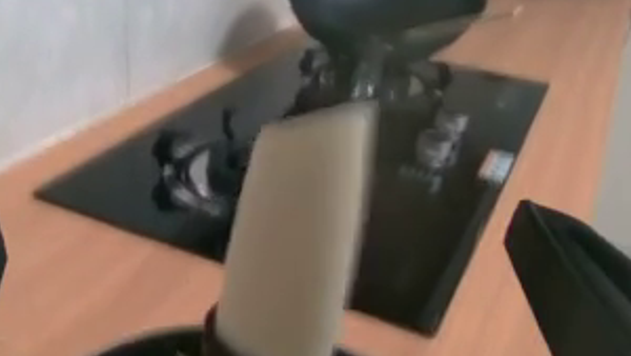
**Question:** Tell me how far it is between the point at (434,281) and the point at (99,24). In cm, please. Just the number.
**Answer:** 51.8

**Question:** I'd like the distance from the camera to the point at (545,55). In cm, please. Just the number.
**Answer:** 125.7

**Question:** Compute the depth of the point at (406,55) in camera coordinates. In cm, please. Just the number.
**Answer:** 86.6

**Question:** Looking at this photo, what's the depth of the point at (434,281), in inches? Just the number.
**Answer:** 24.7

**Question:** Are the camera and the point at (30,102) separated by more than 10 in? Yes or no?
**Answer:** Yes

